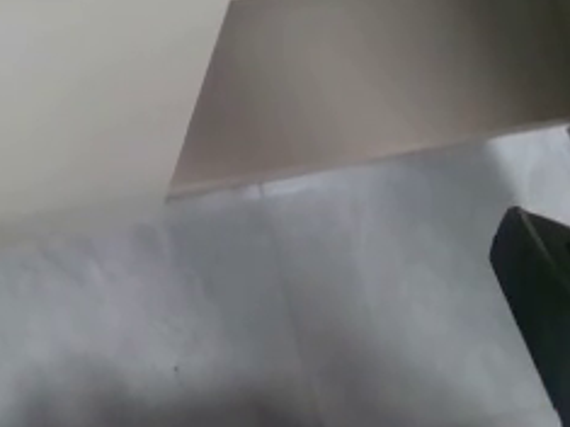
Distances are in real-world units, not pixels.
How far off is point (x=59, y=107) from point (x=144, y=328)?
About 0.41m.
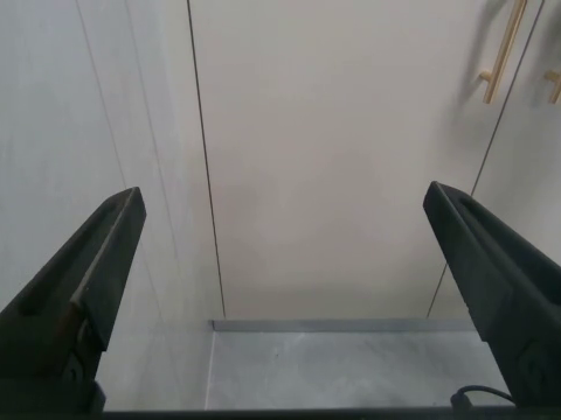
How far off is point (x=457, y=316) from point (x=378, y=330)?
About 0.18m.
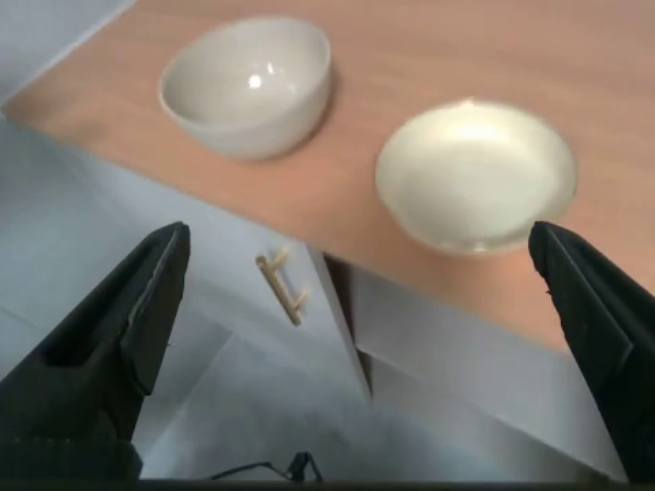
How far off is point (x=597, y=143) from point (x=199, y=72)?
About 0.34m.
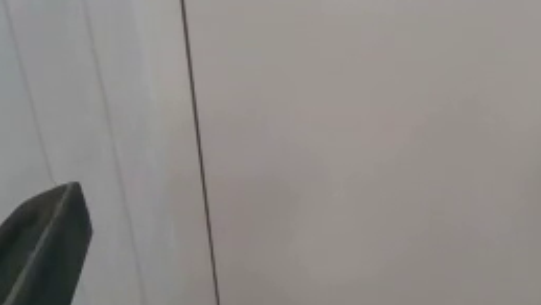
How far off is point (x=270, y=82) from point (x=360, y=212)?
About 0.14m.
